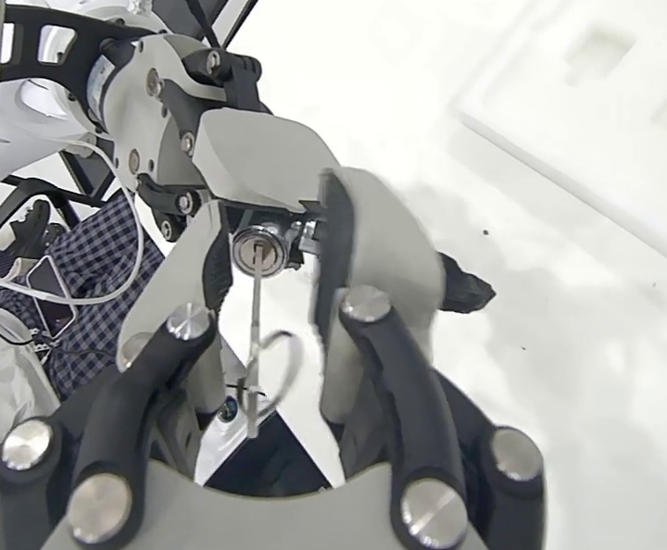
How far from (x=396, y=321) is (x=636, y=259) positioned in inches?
14.78

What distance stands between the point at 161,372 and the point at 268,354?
1.540 ft

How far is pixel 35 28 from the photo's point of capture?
17.2 cm

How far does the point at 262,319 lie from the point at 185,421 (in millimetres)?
471

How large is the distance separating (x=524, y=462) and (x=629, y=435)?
0.376 meters

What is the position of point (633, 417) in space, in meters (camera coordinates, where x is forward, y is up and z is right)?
(0.377, -0.111, 0.233)

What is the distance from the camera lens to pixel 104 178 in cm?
108.3

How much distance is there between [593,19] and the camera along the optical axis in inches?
14.87

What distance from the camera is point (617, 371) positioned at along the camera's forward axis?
1.260 feet

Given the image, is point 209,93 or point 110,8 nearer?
point 209,93

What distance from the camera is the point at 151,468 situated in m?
0.065

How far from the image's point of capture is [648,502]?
368 mm

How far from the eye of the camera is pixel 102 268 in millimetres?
791

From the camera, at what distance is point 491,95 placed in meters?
0.411

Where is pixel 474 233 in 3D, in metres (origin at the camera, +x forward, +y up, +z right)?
(0.442, 0.041, 0.135)

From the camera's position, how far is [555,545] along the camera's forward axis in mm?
394

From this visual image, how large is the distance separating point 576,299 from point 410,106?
0.254 m

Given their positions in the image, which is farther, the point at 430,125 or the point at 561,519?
the point at 430,125

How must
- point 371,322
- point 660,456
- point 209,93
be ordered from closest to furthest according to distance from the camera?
1. point 371,322
2. point 209,93
3. point 660,456

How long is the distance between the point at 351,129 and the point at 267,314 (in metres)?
0.246

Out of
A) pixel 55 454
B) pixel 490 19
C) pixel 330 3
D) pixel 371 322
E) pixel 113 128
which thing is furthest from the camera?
pixel 330 3

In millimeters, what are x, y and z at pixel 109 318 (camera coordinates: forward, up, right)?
(712, -75, -373)
